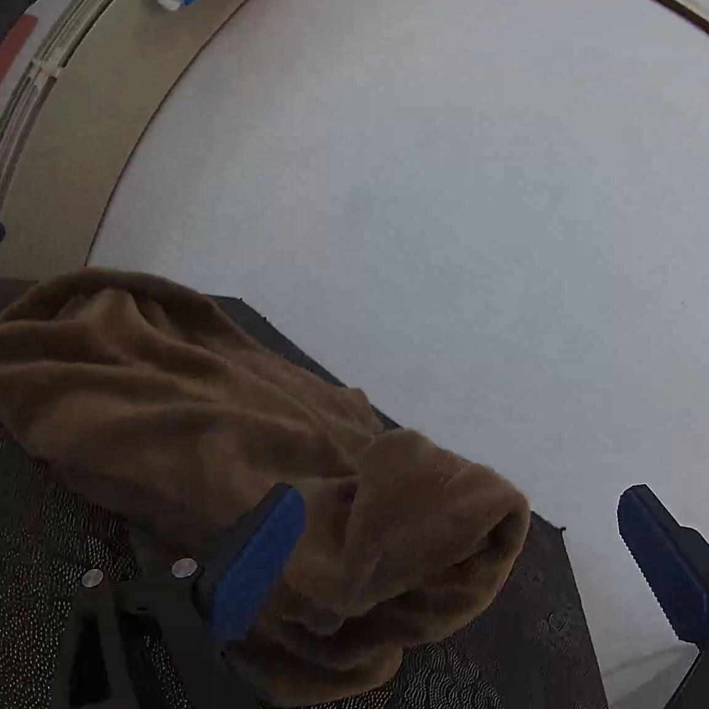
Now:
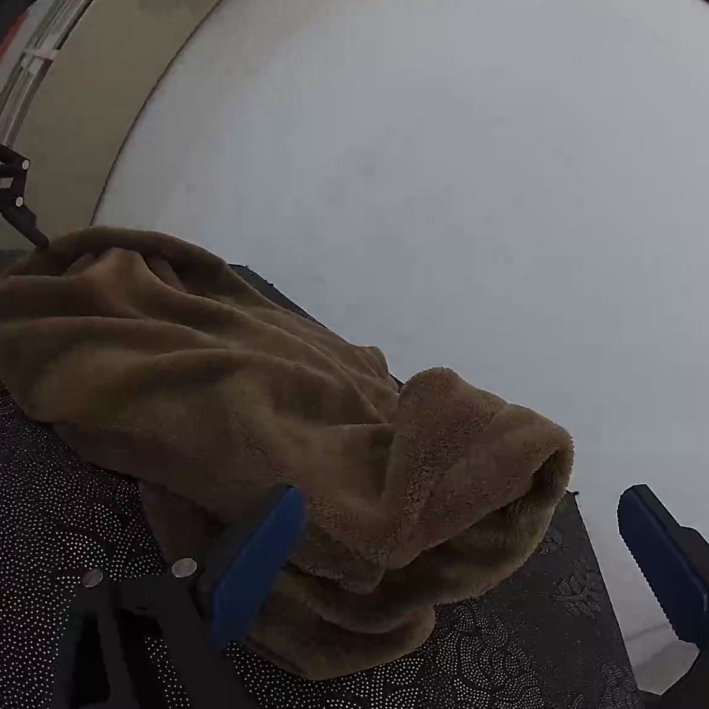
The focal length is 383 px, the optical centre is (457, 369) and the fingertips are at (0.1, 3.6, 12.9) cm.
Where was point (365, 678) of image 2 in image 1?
[334, 708]
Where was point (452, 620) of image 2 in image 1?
[423, 657]
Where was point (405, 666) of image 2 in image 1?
[373, 698]
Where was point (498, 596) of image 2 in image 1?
[468, 636]
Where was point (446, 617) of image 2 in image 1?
[417, 654]
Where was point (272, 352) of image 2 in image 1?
[249, 405]
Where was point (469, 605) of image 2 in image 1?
[440, 644]
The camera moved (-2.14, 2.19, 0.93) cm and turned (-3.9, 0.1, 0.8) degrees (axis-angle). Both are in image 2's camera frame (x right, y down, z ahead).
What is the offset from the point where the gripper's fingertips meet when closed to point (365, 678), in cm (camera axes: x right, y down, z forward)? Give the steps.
Match in image 1: (334, 708)
Lens distortion: too large to triangulate
Depth by eye: about 17.1 cm
Right of the camera: about -5.6 cm
Down from the camera: about 18.8 cm
Offset = (right, down, depth) - fingertips = (-5.6, 18.8, 17.1) - (0.1, 3.6, 12.9) = (-5.7, 15.2, 4.2) cm
Is that point where the fingertips would close? no
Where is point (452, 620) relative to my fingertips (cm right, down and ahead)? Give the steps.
Match in image 1: (423, 657)
Lens distortion: too large to triangulate
Depth by eye: about 25.7 cm
Right of the camera: about -0.4 cm
Down from the camera: about 19.9 cm
Offset = (right, down, depth) - fingertips = (-0.4, 19.9, 25.7) - (0.1, 3.6, 12.9) = (-0.5, 16.3, 12.8) cm
Is that point where the fingertips would close? no
